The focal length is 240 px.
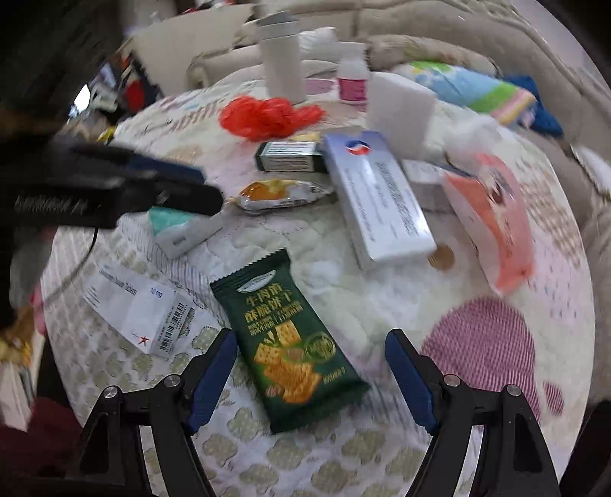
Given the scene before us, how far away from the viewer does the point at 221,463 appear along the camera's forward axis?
8.7 centimetres

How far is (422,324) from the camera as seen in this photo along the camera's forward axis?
0.119m

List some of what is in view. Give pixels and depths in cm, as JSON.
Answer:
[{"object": "quilted table", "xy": [382, 290], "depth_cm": 13.3}, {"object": "green cracker packet", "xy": [290, 340], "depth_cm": 10.9}]

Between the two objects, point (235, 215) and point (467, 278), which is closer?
point (467, 278)

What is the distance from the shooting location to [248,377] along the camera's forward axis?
113 mm

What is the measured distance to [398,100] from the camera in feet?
0.404

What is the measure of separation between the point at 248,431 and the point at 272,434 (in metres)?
0.012

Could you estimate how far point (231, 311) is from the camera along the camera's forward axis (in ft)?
0.410

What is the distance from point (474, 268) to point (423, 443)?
115 mm

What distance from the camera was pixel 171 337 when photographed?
0.121 metres

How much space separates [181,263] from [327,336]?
0.397 ft

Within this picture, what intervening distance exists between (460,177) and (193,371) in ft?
0.588

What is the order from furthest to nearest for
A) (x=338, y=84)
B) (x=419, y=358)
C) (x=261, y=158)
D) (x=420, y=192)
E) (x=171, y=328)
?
(x=338, y=84) → (x=261, y=158) → (x=420, y=192) → (x=171, y=328) → (x=419, y=358)

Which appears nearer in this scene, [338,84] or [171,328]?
[171,328]

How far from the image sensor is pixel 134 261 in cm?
16.8

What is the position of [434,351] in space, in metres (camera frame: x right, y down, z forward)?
(0.069, 0.043, 0.110)

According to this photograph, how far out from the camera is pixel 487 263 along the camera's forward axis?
120mm

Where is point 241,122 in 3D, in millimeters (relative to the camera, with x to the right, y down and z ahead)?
(-70, -158, 207)
